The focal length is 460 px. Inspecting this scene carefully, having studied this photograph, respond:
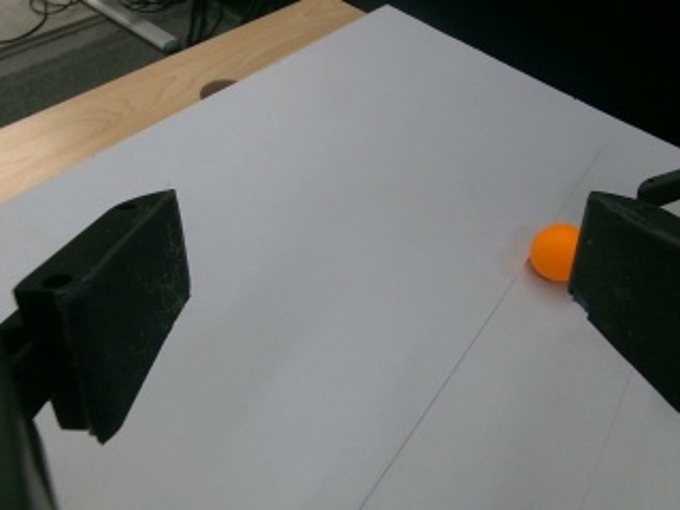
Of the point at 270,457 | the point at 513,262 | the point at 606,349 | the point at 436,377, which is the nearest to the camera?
the point at 270,457

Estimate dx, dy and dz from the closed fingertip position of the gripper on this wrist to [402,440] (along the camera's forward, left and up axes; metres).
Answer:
(0.141, -0.027, -0.105)

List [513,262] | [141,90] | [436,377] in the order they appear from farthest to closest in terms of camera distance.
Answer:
[141,90], [513,262], [436,377]

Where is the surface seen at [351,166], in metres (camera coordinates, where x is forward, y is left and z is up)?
(0.378, -0.010, 0.072)

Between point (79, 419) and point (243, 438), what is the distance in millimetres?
182

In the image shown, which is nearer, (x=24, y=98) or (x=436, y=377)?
(x=436, y=377)

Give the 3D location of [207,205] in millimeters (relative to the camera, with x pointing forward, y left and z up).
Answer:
(332, 95, 36)

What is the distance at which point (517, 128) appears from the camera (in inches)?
17.55

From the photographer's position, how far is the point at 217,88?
460mm

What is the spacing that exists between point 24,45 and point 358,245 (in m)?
1.84

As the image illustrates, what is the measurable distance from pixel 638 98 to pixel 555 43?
0.733 ft

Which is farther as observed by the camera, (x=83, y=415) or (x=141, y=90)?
(x=141, y=90)

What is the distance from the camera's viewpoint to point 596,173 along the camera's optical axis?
0.42 meters

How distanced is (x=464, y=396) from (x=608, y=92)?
2.903 feet

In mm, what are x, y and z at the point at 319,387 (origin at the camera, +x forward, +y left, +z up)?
(261, 11, -75)

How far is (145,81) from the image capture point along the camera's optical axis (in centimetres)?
45.2

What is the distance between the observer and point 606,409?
276 millimetres

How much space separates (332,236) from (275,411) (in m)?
0.13

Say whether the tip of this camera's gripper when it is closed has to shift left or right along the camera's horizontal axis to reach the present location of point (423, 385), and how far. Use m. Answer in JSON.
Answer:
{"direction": "right", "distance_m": 0.042}

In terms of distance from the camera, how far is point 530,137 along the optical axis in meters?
0.44

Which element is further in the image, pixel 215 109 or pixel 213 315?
pixel 215 109

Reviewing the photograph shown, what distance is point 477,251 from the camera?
1.117ft

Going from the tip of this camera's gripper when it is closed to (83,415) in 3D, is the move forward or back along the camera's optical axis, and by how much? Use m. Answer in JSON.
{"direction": "back", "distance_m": 0.037}

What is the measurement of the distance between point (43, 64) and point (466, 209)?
1.73 metres

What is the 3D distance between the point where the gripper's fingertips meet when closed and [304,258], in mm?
210

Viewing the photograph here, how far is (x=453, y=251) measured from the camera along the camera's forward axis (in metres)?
0.34

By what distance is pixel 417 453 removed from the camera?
0.806ft
